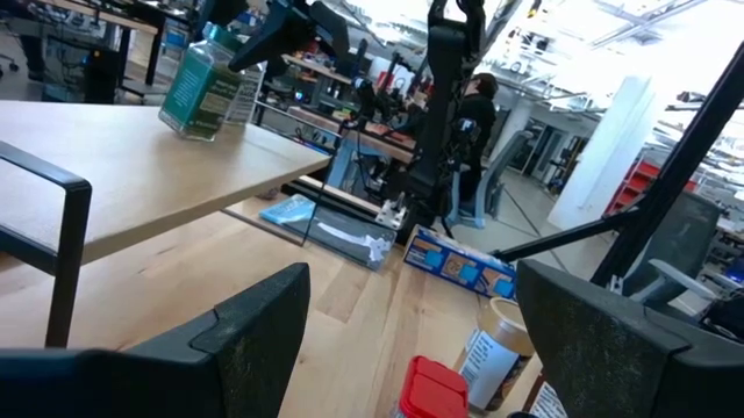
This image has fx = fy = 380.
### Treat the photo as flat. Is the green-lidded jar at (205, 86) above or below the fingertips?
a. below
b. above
b.

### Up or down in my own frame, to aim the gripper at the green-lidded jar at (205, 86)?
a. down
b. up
b.

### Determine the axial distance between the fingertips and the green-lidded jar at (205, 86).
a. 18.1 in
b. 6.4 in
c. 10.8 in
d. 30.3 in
c.

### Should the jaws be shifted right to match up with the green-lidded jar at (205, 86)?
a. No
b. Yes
a.

